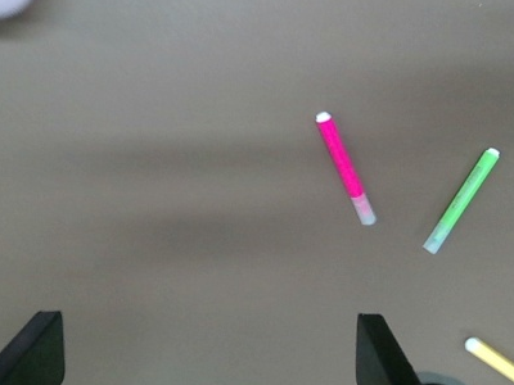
How much should the claw move across and up or down to aim at the pink marker at (325, 123)? Tell me briefly.
Answer:
About 9 centimetres to the right and 5 centimetres up.
How far ahead of the fingertips is the pink marker at (325, 123), measured along the gripper's pointing direction? Tell me briefly.
Answer:
The pink marker at (325, 123): 32 centimetres.
